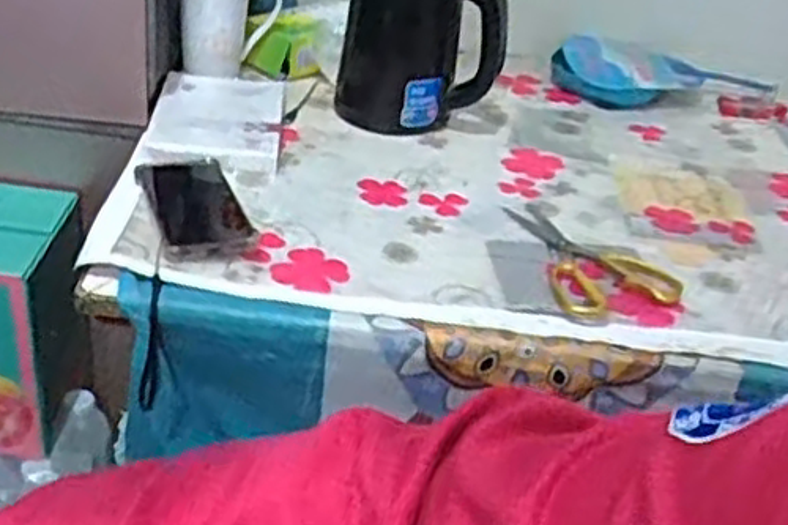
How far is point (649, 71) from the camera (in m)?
1.157
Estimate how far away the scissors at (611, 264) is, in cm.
87.0
